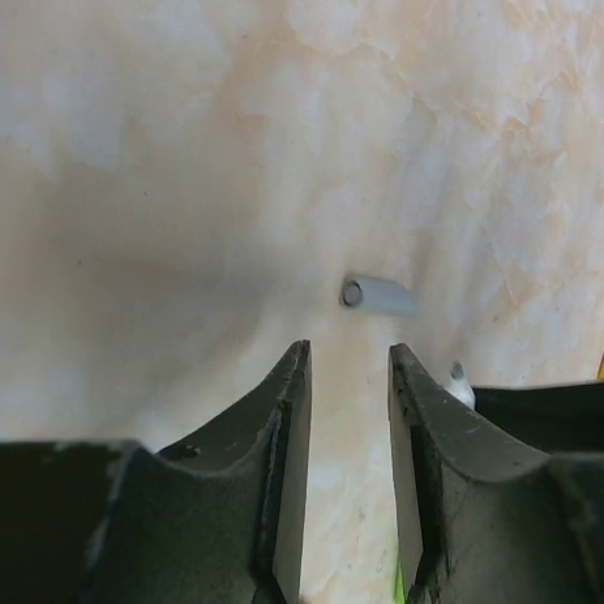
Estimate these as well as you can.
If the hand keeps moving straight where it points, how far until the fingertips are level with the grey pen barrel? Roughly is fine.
Approx. 4 cm.
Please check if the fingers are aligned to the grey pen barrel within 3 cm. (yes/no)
yes
